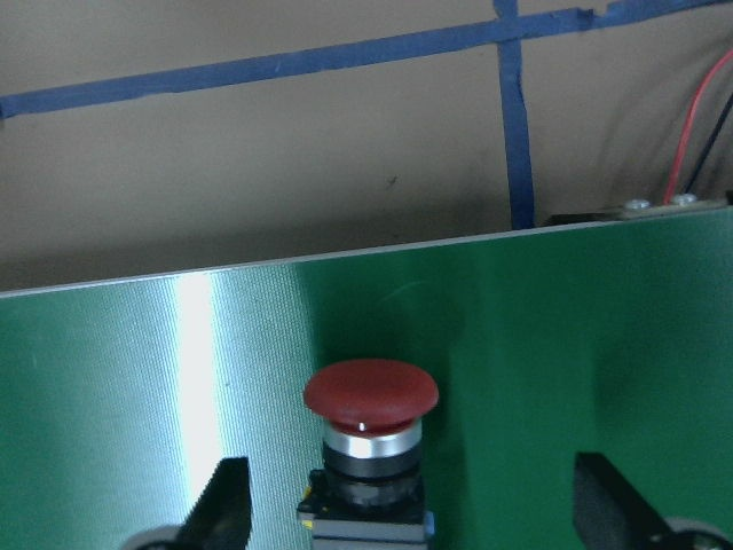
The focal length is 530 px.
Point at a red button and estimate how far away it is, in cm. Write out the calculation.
Position in the image: (372, 395)
Endpoints: (304, 397), (438, 397)
Apparent size = 438 − 304 = 134 px
Physical size ≈ 4.1 cm
Depth = focal length × physical size / apparent size = 530 × 4.1 / 134 = 16.2 cm
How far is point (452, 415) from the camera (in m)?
0.18
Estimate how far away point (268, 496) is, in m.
0.18
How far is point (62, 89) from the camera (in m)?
0.25
